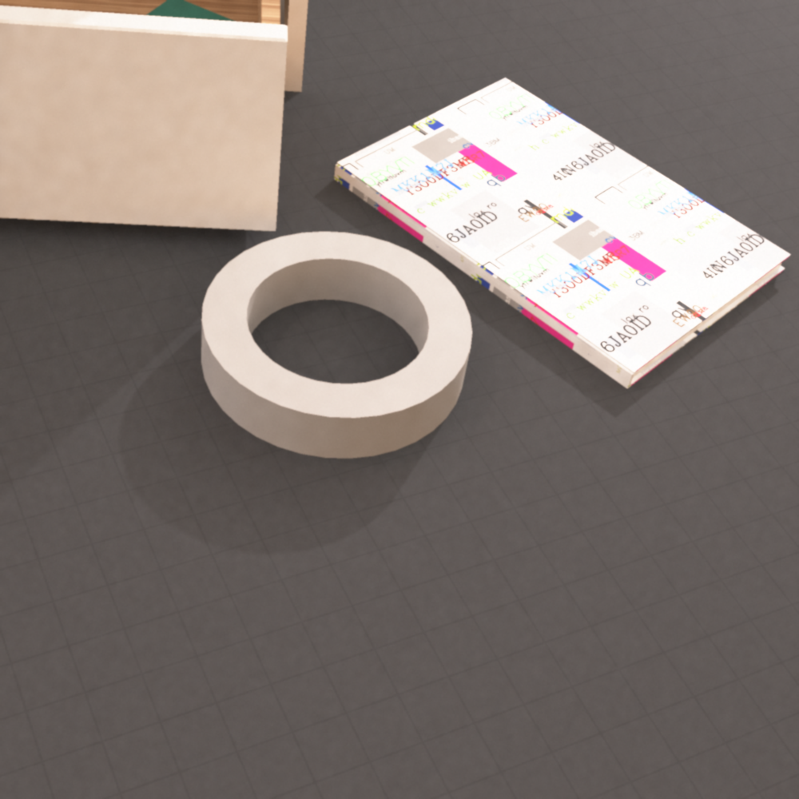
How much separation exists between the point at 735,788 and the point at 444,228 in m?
0.290

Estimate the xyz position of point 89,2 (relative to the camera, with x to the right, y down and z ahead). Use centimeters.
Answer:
(-16.7, -21.4, 72.3)

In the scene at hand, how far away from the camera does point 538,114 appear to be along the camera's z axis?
70.2cm

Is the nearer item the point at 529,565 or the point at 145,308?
the point at 529,565

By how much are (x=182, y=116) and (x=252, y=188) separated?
4.7cm

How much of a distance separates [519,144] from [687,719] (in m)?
0.325

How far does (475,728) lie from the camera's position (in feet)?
1.502

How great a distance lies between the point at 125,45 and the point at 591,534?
0.269 m

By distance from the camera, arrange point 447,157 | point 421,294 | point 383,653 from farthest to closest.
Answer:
1. point 447,157
2. point 421,294
3. point 383,653

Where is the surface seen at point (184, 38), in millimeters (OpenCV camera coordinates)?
(-86, -144, 536)

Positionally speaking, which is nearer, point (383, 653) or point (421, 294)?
point (383, 653)

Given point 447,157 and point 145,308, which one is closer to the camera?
point 145,308

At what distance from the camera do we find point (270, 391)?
20.59 inches

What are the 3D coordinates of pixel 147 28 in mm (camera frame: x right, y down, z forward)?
(-100, -148, 533)

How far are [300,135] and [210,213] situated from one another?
0.335 feet

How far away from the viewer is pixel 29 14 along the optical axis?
1.739ft

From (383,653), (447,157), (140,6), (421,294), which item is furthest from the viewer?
(140,6)

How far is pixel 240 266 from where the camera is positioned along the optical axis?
22.50 inches

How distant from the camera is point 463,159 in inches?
26.28

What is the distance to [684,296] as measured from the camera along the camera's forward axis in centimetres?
61.3

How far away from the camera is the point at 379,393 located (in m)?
0.529

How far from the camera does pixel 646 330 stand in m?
0.595

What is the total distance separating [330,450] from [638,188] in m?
0.236
